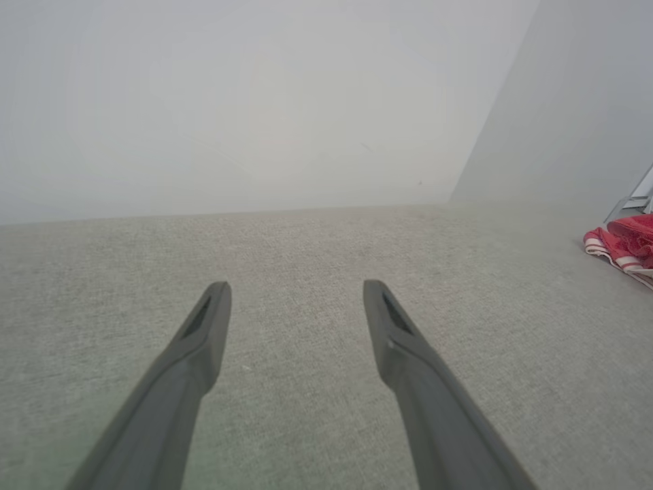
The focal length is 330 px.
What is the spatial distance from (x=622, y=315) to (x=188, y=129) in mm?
476

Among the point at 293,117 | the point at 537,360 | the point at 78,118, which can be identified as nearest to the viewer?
the point at 537,360

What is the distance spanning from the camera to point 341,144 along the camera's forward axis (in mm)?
537

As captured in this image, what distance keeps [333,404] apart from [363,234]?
0.16 meters

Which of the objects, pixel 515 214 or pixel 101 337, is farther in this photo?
pixel 515 214

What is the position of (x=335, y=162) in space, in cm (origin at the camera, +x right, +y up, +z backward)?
(1.3, 13.5, -55.4)

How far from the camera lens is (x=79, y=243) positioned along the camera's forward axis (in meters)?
0.23

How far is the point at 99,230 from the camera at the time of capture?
249 mm

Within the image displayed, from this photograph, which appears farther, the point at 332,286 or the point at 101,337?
the point at 332,286

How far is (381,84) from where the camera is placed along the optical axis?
504mm

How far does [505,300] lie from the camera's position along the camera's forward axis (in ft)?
0.85

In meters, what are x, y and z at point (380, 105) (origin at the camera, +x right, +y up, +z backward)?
(0.083, 0.218, -0.527)

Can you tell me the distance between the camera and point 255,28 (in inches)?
14.91

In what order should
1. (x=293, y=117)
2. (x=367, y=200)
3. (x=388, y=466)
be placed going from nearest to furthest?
(x=388, y=466), (x=293, y=117), (x=367, y=200)

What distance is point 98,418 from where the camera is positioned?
144 millimetres

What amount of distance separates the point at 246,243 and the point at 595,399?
244 mm

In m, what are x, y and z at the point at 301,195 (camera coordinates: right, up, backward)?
(-0.043, 0.082, -0.560)

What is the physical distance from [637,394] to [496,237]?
0.546 feet

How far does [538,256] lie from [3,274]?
1.403 ft

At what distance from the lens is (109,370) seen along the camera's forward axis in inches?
6.41

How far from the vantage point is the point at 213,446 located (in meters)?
0.14

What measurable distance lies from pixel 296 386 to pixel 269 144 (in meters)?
0.38

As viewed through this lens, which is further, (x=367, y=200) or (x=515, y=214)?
(x=367, y=200)
